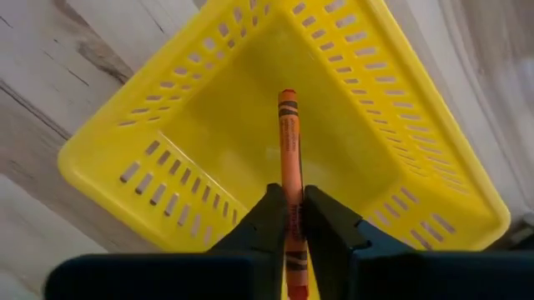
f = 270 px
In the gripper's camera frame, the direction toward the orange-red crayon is up.
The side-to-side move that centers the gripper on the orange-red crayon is 0.4 cm left.
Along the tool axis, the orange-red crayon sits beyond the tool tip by 0.7 cm.
